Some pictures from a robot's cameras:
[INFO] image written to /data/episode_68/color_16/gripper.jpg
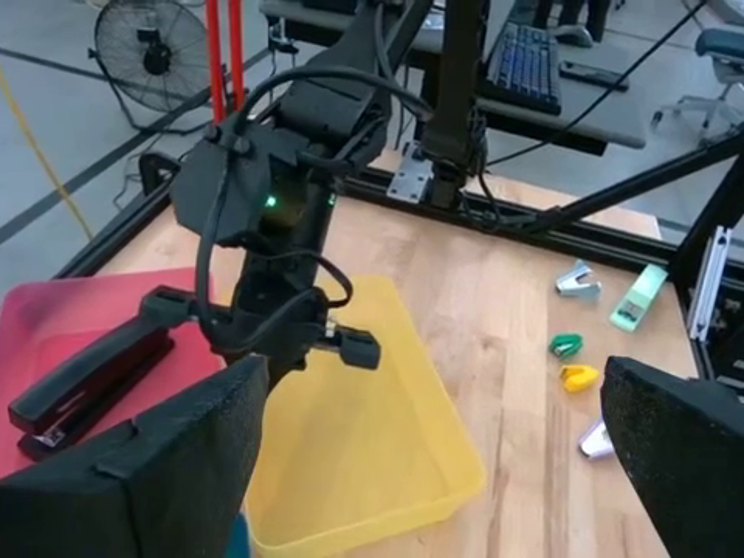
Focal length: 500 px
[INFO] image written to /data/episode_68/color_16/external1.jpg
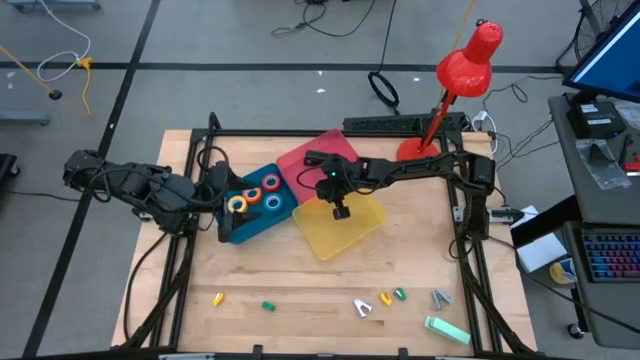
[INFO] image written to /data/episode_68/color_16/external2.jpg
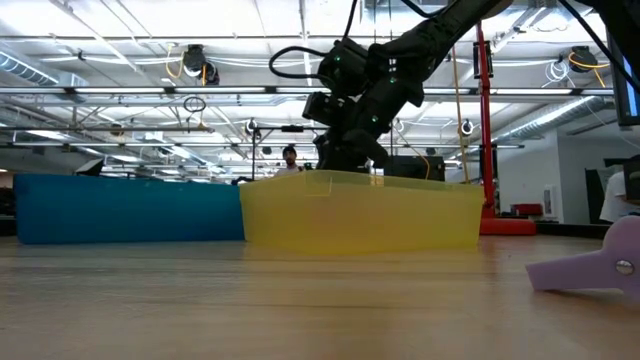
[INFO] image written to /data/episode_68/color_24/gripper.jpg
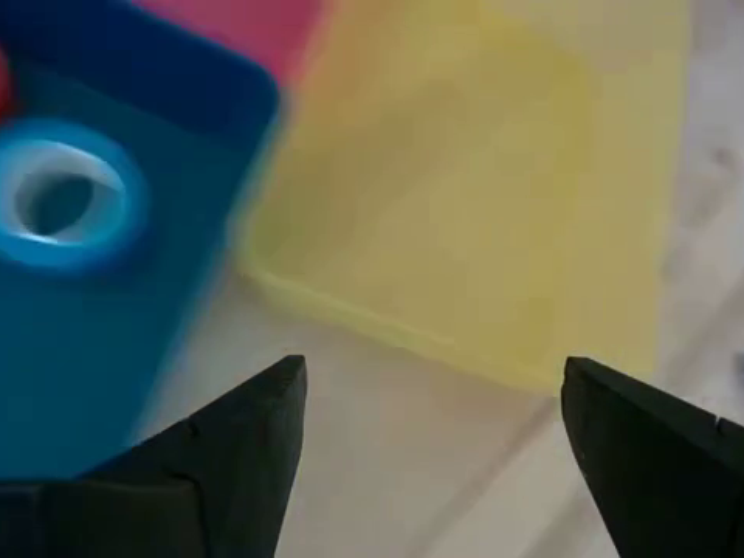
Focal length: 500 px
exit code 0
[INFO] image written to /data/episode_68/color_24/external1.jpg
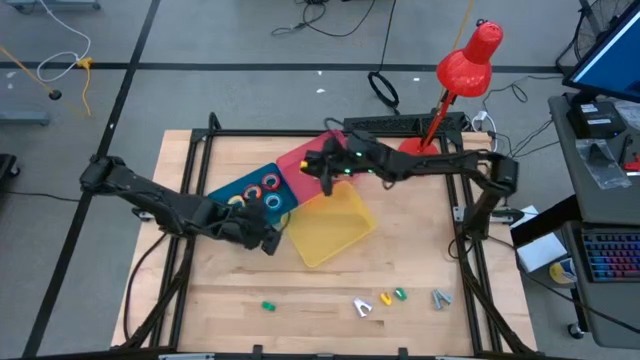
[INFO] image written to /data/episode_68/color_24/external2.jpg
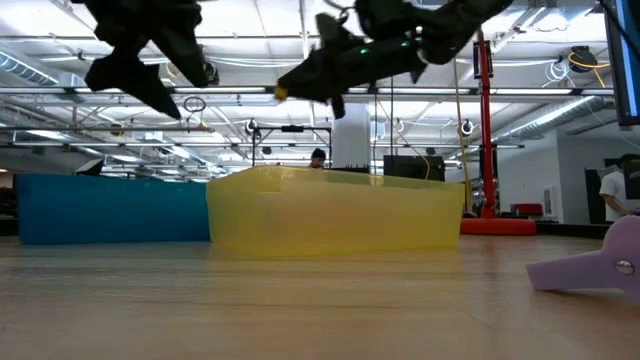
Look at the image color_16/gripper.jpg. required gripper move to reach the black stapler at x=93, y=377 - Left 26 centimeters, down 17 centimeters, forward 28 centimeters.
